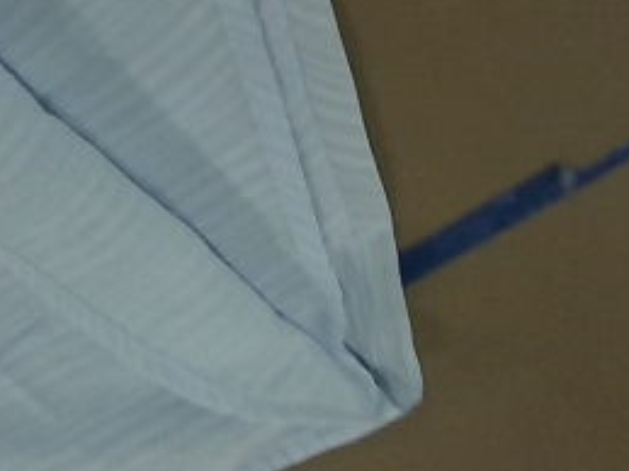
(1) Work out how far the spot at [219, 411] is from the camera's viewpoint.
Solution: around 32.5 cm
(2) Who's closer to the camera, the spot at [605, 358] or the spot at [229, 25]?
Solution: the spot at [229, 25]
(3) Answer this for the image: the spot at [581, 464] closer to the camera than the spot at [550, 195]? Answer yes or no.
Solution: no
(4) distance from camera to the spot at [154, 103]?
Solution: around 28.3 cm
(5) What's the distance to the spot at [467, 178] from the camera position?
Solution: around 29.8 cm
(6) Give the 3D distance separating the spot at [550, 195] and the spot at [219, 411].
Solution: around 11.1 cm
